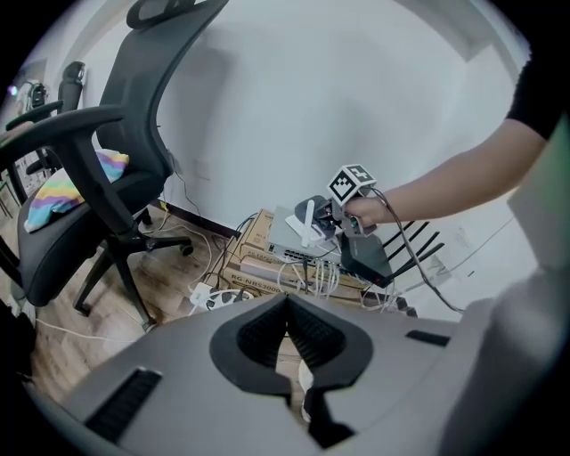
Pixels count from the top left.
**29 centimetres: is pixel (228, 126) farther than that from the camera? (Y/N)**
Y

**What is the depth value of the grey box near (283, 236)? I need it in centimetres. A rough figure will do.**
39 centimetres

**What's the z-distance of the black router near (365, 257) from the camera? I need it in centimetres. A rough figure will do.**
35 centimetres

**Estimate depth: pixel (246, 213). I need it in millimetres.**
642 millimetres

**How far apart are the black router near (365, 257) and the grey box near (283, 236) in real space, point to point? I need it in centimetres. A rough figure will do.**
25 centimetres

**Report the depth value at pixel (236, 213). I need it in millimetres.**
652 millimetres

